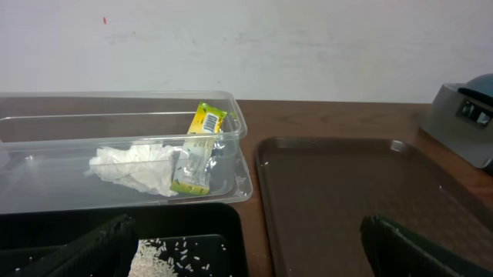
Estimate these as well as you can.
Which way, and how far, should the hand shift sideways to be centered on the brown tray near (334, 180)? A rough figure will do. 13 centimetres to the right
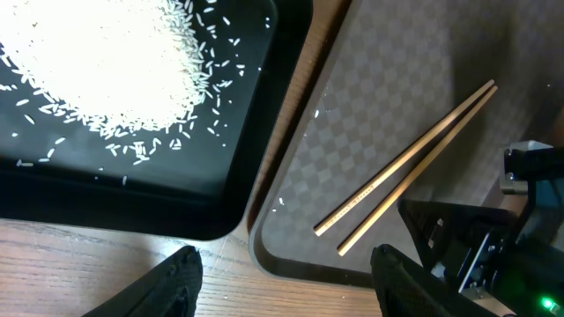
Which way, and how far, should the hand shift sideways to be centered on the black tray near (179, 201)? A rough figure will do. 8 centimetres to the left
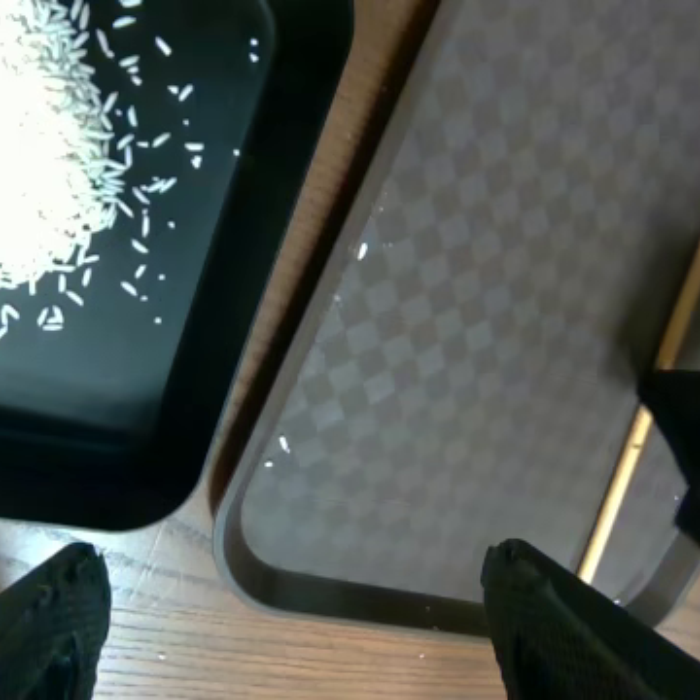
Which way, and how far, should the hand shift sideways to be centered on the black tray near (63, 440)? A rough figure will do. 8 centimetres to the left
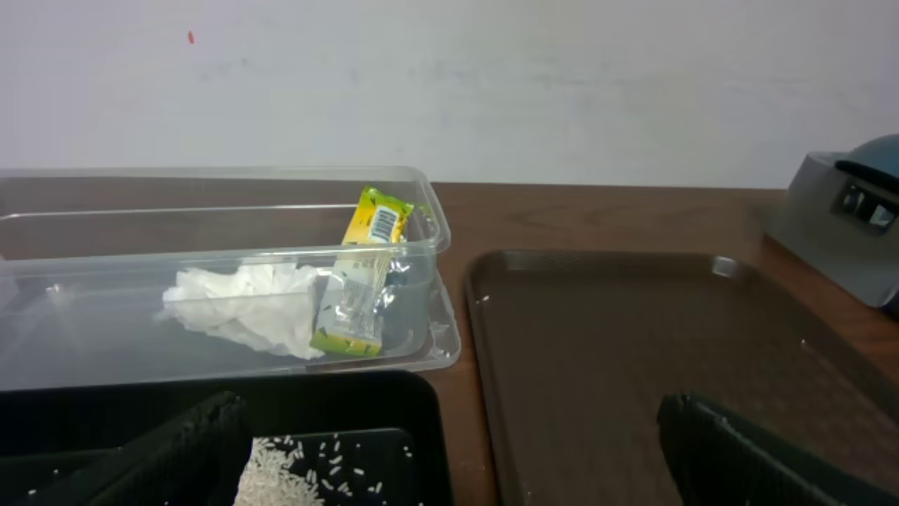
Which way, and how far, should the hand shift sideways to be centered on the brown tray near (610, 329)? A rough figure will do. 13 centimetres to the right
